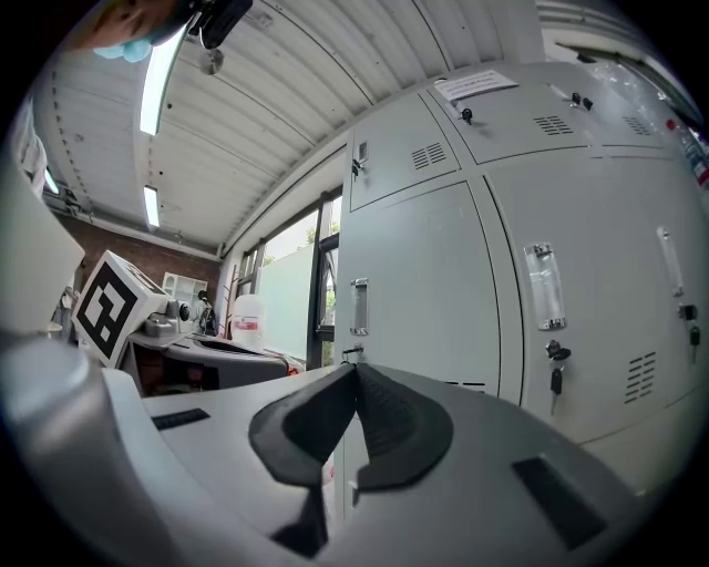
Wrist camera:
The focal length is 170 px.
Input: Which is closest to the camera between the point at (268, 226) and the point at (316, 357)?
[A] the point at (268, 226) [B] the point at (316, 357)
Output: [B]
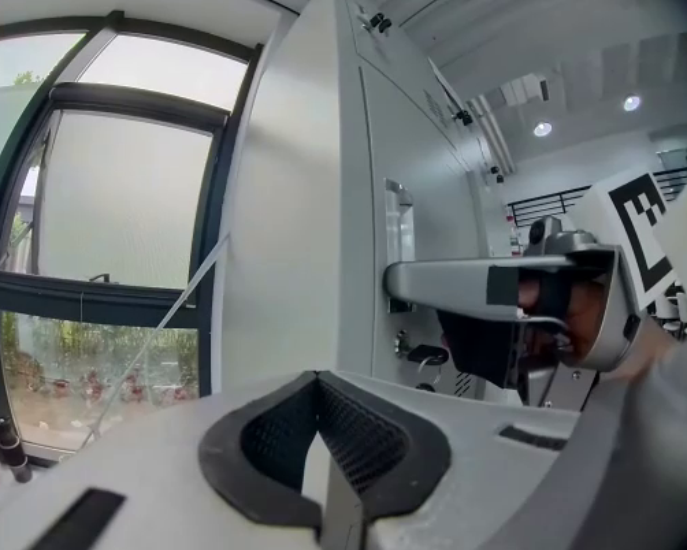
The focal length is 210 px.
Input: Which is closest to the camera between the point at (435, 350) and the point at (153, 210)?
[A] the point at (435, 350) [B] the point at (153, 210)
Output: [A]
